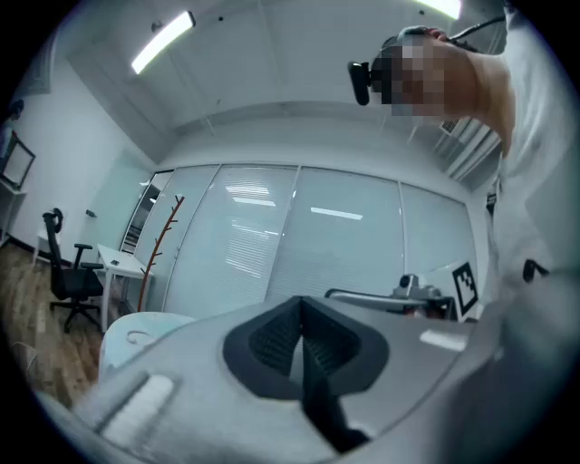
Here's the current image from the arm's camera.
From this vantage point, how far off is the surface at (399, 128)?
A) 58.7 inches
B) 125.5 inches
A
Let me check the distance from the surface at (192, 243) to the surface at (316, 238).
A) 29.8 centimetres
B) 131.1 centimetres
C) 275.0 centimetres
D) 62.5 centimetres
B
